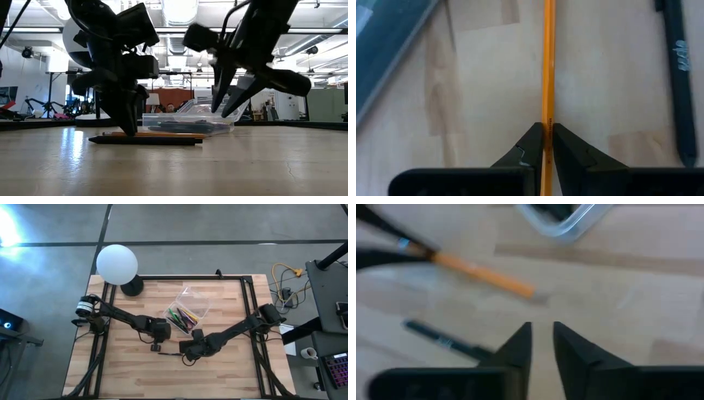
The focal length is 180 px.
Distance from the end of the fingers to the orange pencil near (547, 65), please.
around 41 mm
